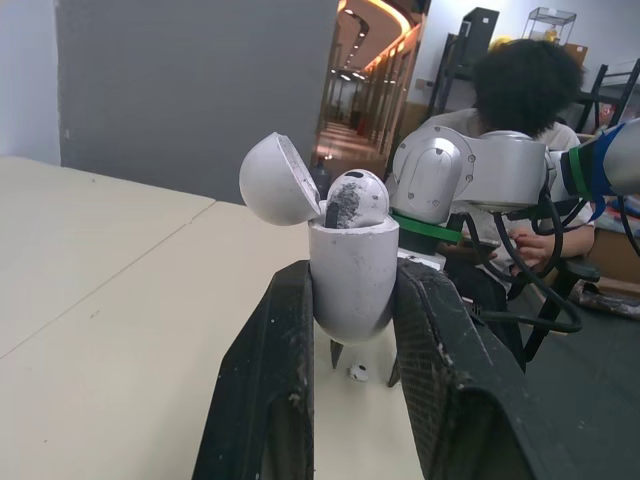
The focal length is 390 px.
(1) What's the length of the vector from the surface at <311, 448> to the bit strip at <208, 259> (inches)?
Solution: no bit strip in view
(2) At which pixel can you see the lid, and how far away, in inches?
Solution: <279, 180>, 3.3 in
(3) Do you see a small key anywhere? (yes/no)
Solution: no
